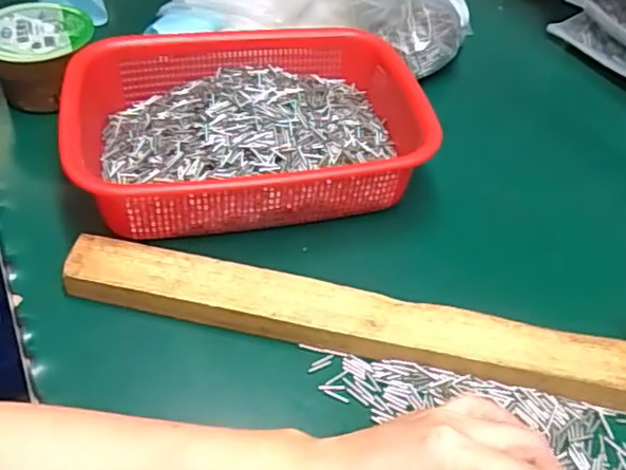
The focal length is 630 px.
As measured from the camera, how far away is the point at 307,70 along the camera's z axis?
61.0 centimetres

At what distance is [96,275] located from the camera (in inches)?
17.45

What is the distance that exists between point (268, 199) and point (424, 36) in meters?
0.286

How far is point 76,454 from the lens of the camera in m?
0.327

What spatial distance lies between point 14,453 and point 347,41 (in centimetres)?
44.0

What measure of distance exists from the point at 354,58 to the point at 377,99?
0.051 m

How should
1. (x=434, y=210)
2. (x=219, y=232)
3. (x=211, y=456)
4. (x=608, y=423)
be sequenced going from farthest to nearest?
(x=434, y=210) > (x=219, y=232) > (x=608, y=423) > (x=211, y=456)

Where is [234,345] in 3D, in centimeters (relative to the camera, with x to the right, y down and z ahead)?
(-5.3, 7.5, 44.0)

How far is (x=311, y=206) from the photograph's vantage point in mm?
497

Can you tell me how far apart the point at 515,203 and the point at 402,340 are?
0.209 meters

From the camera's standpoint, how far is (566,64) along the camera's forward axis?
733mm

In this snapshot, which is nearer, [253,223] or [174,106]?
[253,223]

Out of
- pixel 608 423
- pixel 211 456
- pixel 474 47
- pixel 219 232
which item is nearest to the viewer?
pixel 211 456

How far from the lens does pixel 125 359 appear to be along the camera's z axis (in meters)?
0.439

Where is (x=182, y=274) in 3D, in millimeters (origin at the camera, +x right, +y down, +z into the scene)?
(-92, 27, 451)

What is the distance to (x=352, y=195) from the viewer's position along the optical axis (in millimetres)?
500

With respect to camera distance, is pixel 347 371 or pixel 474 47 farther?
pixel 474 47

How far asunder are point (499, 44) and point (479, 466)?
23.37 inches

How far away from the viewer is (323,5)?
28.61 inches

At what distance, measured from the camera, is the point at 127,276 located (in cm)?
44.4

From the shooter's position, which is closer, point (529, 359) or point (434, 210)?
point (529, 359)

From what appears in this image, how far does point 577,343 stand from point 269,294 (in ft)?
0.700

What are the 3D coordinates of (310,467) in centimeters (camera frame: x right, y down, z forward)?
(-0.1, 11.0, 30.9)
